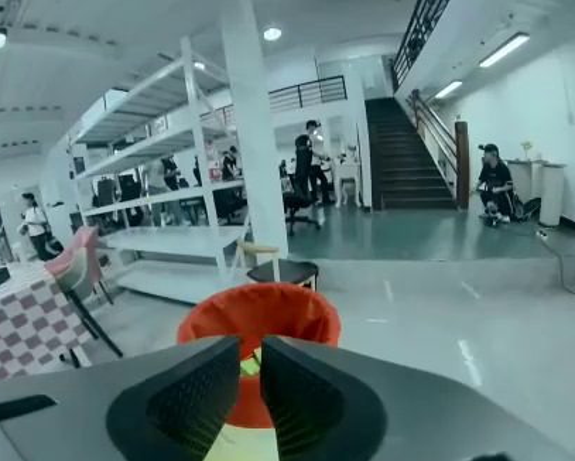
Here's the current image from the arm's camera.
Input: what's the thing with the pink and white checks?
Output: It looks like a table covered with a checkered tablecloth.
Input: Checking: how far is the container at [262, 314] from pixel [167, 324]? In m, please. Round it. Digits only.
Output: 1.7
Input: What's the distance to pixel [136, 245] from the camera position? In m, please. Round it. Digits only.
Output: 1.6
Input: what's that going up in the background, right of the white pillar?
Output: It's a dark staircase with a railing leading to an upper level.
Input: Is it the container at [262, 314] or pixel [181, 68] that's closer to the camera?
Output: container at [262, 314]
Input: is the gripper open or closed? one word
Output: Open
